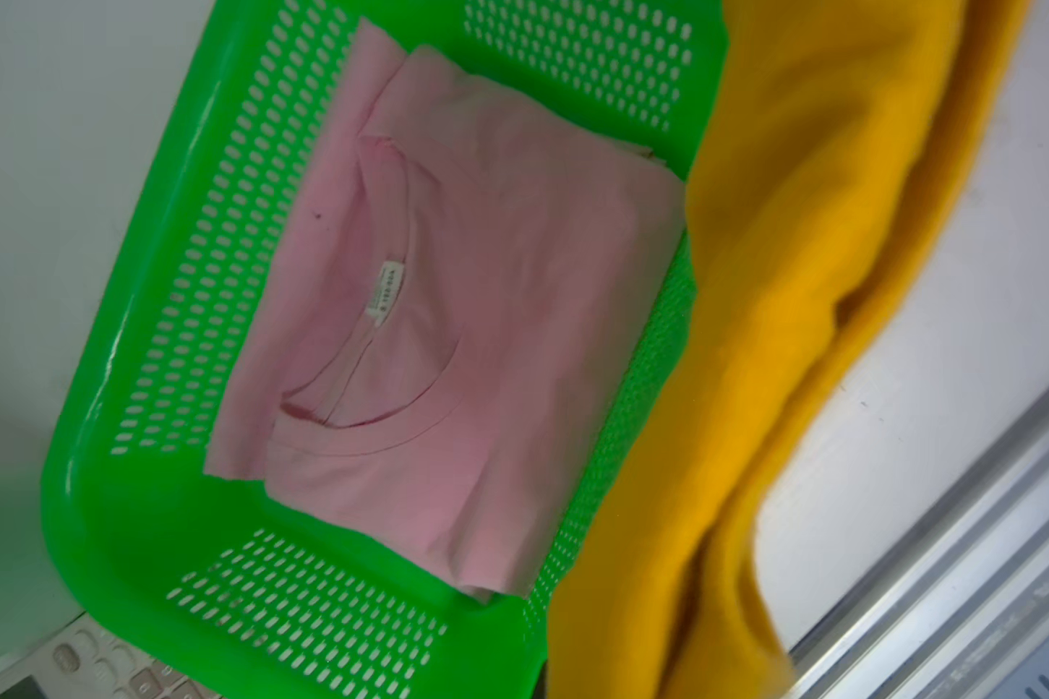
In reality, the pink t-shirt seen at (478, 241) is 20.7 cm wide.
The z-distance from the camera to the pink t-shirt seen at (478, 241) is 28.9 cm.
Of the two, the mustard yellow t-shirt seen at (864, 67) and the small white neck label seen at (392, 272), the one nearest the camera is the mustard yellow t-shirt.
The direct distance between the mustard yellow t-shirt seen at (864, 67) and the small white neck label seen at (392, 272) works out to 27.2 cm.
